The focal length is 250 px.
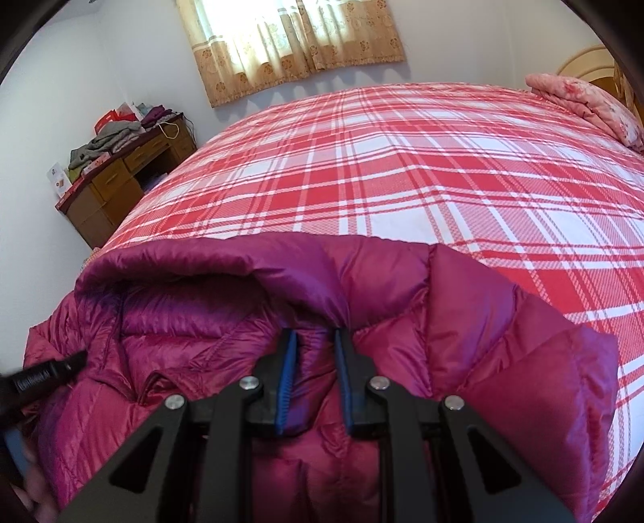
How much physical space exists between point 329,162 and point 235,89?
183.7 cm

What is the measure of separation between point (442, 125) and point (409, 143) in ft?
0.37

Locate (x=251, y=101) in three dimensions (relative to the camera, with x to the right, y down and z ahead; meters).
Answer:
(-0.500, -1.367, 1.558)

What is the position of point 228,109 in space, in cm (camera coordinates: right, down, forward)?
(-71.4, -135.0, 160.8)

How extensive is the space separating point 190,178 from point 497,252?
489 mm

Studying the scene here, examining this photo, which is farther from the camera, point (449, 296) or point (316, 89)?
point (316, 89)

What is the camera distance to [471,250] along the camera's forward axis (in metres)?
0.13

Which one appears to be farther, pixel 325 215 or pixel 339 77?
pixel 339 77

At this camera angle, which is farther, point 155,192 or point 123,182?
point 123,182

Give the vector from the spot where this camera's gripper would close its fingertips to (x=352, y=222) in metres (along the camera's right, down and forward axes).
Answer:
(0.028, -0.076, 0.056)

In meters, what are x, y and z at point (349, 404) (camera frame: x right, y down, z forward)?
(0.011, 0.041, 0.070)

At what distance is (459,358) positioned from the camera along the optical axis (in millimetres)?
80

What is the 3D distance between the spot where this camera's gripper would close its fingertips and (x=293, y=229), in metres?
0.10

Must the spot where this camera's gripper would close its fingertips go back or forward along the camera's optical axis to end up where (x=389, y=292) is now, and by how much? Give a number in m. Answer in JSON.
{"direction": "back", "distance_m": 0.021}

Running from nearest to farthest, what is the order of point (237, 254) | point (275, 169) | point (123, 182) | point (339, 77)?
point (237, 254) → point (275, 169) → point (123, 182) → point (339, 77)

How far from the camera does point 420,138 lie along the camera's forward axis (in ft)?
0.88

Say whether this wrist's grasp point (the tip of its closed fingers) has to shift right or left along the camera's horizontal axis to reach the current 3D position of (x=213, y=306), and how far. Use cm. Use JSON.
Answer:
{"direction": "left", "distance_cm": 5.8}

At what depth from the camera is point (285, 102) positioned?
156.3 centimetres

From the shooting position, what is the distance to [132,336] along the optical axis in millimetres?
145

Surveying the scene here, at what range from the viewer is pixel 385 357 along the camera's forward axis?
9.3cm

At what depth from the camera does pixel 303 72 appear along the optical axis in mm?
1301

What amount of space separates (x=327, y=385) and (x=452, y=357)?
2.12 inches

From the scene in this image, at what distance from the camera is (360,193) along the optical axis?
0.687 ft

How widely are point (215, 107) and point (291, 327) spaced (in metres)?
2.20

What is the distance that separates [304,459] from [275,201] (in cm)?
22.3

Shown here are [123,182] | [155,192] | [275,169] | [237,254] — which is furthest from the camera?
[123,182]

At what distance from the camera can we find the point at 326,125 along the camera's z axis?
1.344ft
